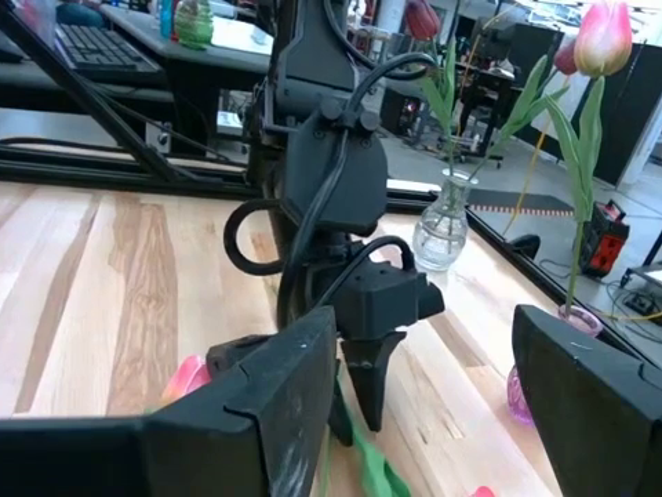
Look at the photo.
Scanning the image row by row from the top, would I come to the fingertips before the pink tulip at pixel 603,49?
No.
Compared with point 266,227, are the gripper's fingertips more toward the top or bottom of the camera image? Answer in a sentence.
The gripper's fingertips are closer to the bottom edge than point 266,227.
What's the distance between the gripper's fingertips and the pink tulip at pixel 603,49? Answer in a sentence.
The gap from the gripper tips to the pink tulip at pixel 603,49 is around 266mm.
